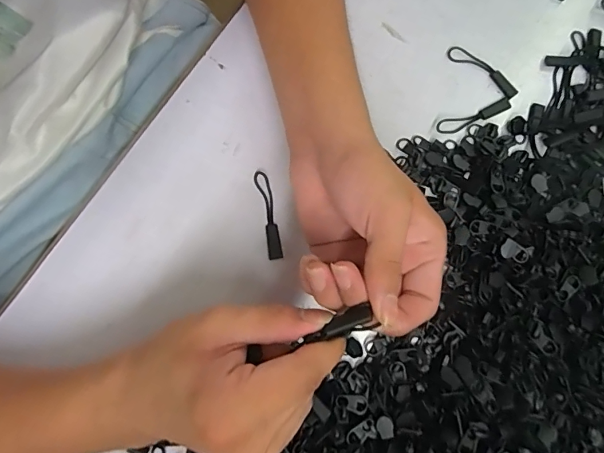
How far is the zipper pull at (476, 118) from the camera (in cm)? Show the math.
Edges: (435, 131), (511, 104)
Actual size: about 6.1 cm
Size in pixels = sqrt((511 - 435)^2 + (131 - 104)^2) = 81 px
Focal length: about 430 px
Distance from the camera = focal length * actual size / size in pixels = 430 * 6.1 / 81 = 32.4 cm
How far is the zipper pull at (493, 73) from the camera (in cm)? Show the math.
Edges: (449, 48), (516, 95)
Actual size: about 6.3 cm
Size in pixels = sqrt((516 - 449)^2 + (95 - 48)^2) = 82 px
Distance from the camera = focal length * actual size / size in pixels = 430 * 6.3 / 82 = 33.0 cm
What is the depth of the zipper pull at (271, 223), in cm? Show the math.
Edges: (259, 170), (277, 260)
Actual size: about 6.6 cm
Size in pixels = sqrt((277 - 259)^2 + (260 - 170)^2) = 92 px
Distance from the camera = focal length * actual size / size in pixels = 430 * 6.6 / 92 = 30.8 cm
